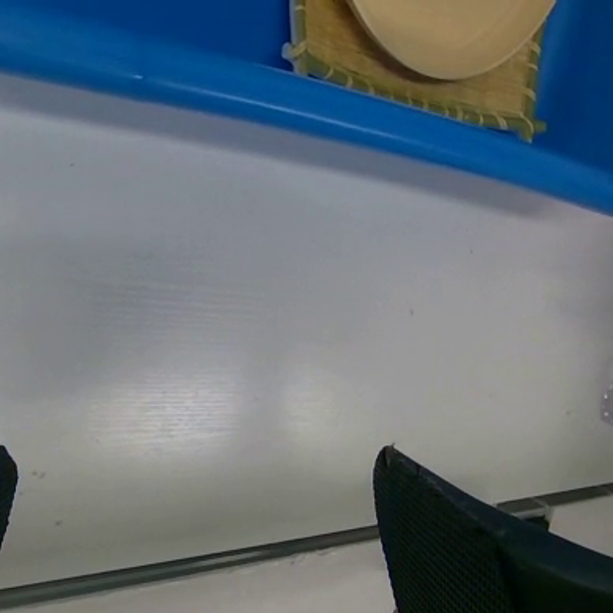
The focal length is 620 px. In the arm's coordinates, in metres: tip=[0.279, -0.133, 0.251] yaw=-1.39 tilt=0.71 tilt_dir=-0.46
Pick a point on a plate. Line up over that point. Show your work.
Plate: at (452, 24)
Going straight down, the gripper lands at: (13, 288)
Gap right in the picture ≈ 0.278 m
Gap up in the picture ≈ 0.153 m
Picture right, in the arm's axes = (cos(yaw), sin(yaw)) = (cos(-1.39), sin(-1.39)) = (0.180, -0.984)
Picture up, in the arm's axes = (-sin(yaw), cos(yaw)) = (0.984, 0.180)
Move = gap right × picture right + gap up × picture up = 0.278 × (0.180, -0.984) + 0.153 × (0.984, 0.180) = (0.201, -0.246) m
Target = tip + move = (0.279, -0.133) + (0.201, -0.246) = (0.480, -0.379) m
Length of the move = √(0.201² + (-0.246)²) = 0.318 m
Lined up before the move (within 0.02 m)? 0.318 ≥ 0.02, so no
